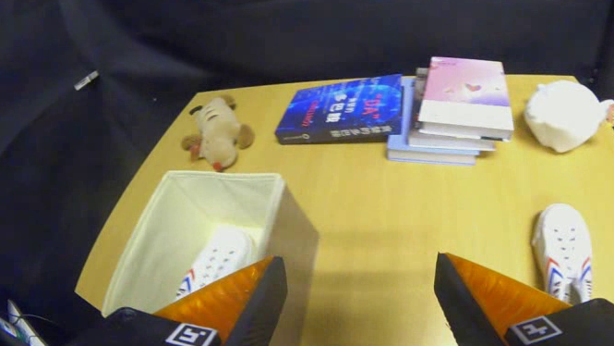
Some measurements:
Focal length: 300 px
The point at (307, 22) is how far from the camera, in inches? 28 in
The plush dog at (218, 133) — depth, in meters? 0.65 m
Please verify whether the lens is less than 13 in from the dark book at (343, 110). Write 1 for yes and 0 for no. 0
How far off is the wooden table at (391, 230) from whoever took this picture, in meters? 0.45 m
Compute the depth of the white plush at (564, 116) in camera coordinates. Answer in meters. 0.37 m
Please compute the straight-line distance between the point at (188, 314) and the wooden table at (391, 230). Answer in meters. 0.39 m
